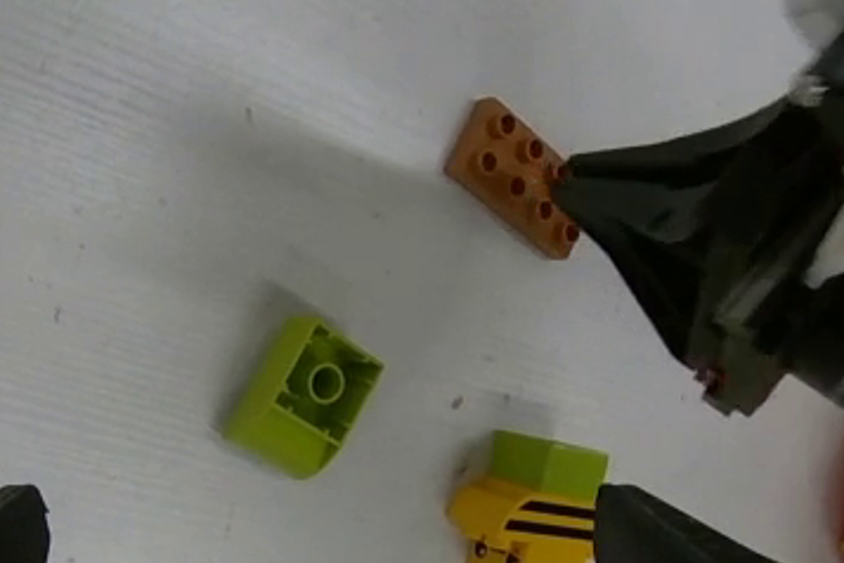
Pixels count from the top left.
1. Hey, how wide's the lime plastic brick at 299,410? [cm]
In reality, the lime plastic brick at 299,410 is 3.7 cm wide.
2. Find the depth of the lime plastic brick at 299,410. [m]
The estimated depth of the lime plastic brick at 299,410 from the camera is 0.302 m.
